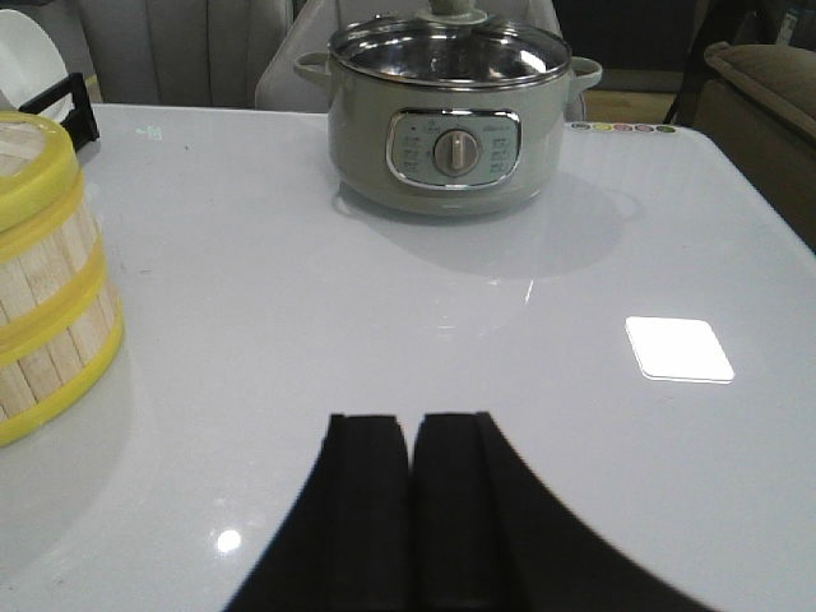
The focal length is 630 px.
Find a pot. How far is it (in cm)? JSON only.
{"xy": [449, 98], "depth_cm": 53.8}
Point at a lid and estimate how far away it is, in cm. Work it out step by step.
Position in the image: (502, 50)
Edge pixels: (332, 54), (570, 51)
Apparent size = sqrt((570 - 332)^2 + (54 - 51)^2) = 238 px
Physical size: about 23.3 cm
Distance = focal length * physical size / apparent size = 630 * 23.3 / 238 = 61.7 cm
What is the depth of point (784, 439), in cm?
41.3
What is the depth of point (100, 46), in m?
1.417
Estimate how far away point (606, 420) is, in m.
0.418
